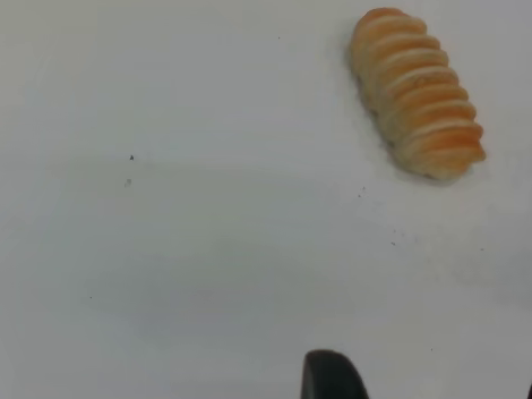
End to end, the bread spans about one hundred forty-four millimetres.
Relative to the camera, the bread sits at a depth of four hundred eighty-seven millimetres.
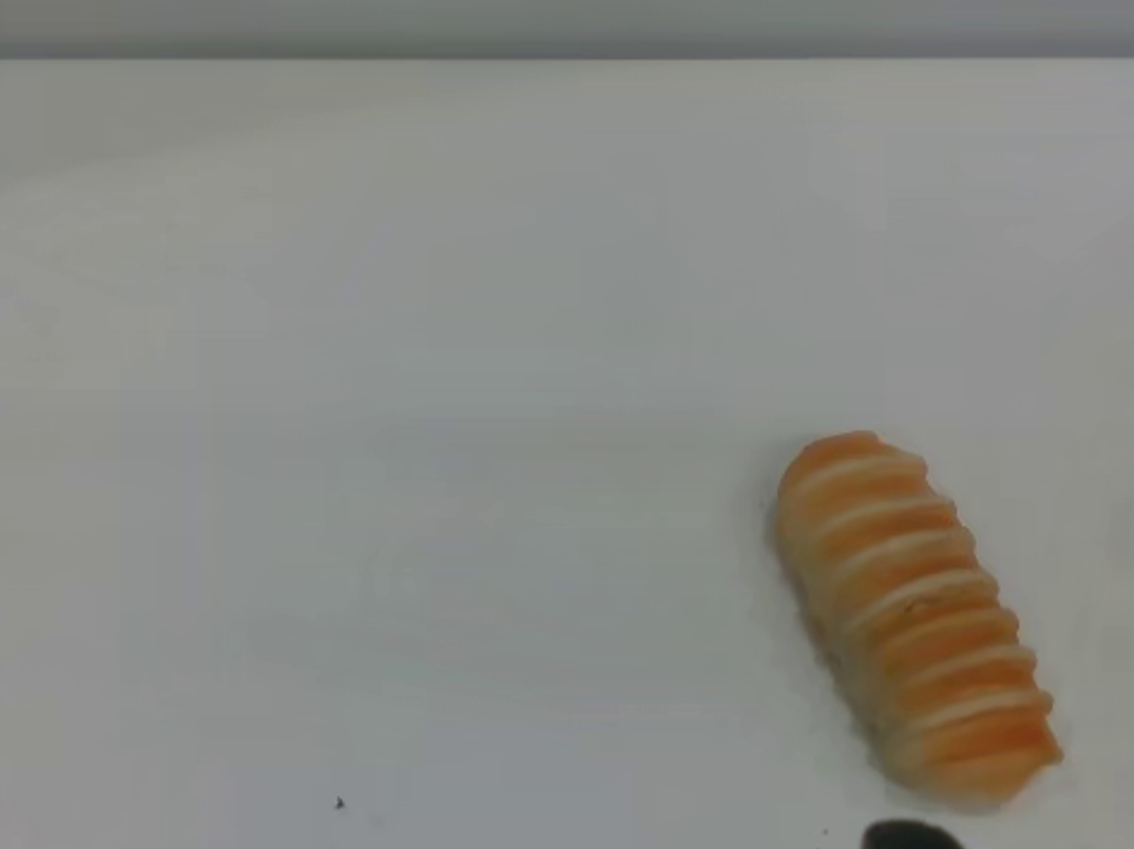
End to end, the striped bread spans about one hundred forty-five millimetres.
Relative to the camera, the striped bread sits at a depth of four hundred ninety-five millimetres.
